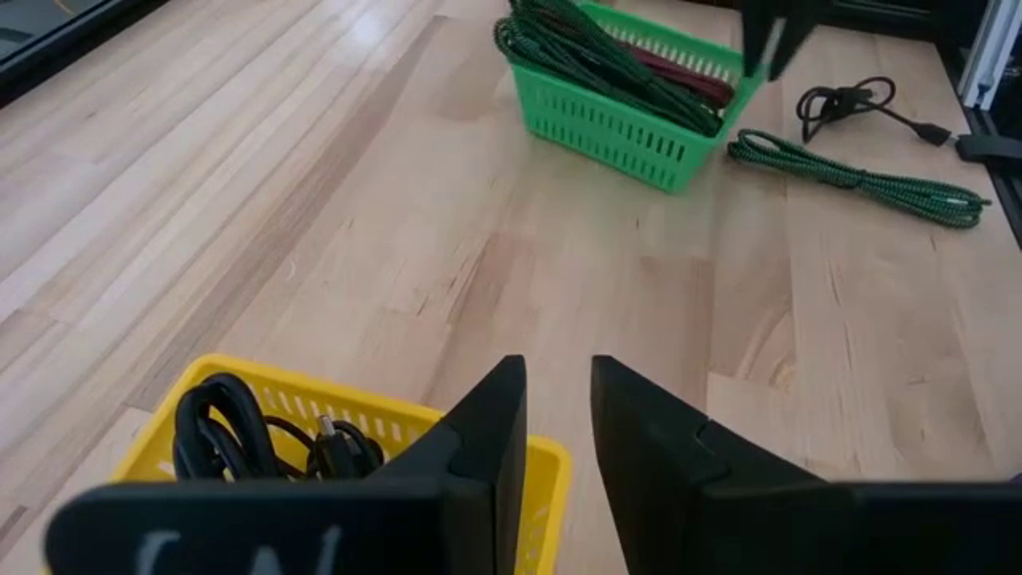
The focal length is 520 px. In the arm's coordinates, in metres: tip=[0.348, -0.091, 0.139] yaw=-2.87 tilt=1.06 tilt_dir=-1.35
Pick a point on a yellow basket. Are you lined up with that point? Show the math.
Yellow basket: pixel (543, 465)
Where the gripper would land if lowered vertically: (512, 557)
Gap right in the image ≈ 0.007 m
Gap up in the image ≈ 0.018 m
Image right, in the arm's axes = (cos(yaw), sin(yaw)) = (cos(-2.87), sin(-2.87)) = (-0.963, -0.268)
Image up, in the arm's axes = (-sin(yaw), cos(yaw)) = (0.268, -0.963)
Move = gap right · image right + gap up · image up = 0.007 · (-0.963, -0.268) + 0.018 · (0.268, -0.963) = (-0.002, -0.019) m
Goal = tip + move = (0.348, -0.091) + (-0.002, -0.019) = (0.346, -0.110) m
Length of the move = √((-0.002)² + (-0.019)²) = 0.019 m
Lined up (within 0.02 m)? 0.019 < 0.02, so yes
